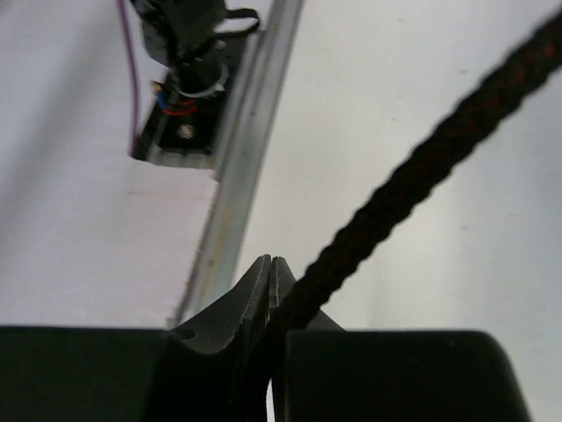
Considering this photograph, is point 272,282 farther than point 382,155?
No

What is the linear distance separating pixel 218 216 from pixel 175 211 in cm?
4.8

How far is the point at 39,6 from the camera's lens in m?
0.674

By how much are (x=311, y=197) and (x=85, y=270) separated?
9.60 inches

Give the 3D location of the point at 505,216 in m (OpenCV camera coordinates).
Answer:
(0.205, 0.005, 0.340)

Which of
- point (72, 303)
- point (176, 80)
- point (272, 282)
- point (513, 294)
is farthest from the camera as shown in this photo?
point (176, 80)

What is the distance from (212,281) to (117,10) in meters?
0.513

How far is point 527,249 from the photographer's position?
0.322 metres

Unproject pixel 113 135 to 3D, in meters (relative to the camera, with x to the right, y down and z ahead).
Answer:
(-0.210, -0.094, 0.481)

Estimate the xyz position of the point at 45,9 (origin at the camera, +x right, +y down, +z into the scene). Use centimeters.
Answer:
(-40.5, -34.7, 66.5)

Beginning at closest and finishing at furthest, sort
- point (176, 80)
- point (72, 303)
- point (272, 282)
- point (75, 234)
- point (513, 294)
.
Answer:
1. point (272, 282)
2. point (513, 294)
3. point (72, 303)
4. point (75, 234)
5. point (176, 80)

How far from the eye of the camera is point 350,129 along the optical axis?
0.421 m

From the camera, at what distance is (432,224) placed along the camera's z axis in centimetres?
34.9

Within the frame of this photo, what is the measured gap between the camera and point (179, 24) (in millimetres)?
363

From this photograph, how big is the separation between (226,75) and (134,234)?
227 mm

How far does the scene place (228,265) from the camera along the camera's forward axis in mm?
365

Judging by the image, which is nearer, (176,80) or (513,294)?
(513,294)

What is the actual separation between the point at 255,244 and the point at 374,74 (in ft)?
0.836

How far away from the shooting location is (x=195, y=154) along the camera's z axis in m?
0.442

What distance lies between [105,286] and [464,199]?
1.177 ft

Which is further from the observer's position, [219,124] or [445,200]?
[219,124]

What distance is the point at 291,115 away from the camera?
0.446 m

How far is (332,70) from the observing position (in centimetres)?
47.2
